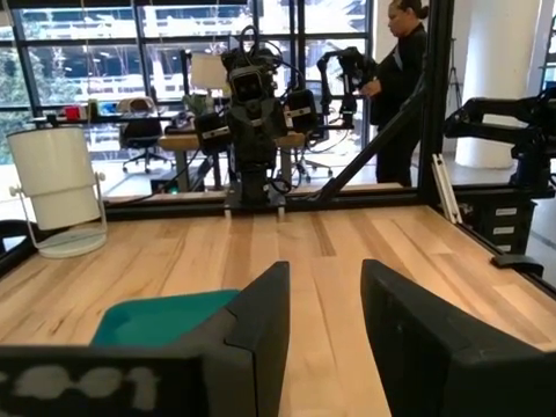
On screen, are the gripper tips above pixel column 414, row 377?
Yes.

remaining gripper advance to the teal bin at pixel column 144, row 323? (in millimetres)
Looks like 193 millimetres.

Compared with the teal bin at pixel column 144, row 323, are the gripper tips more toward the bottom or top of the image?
The gripper tips are closer to the top edge than the teal bin at pixel column 144, row 323.

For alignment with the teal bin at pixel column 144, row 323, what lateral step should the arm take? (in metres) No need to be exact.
I'd say 0.15 metres to the left.

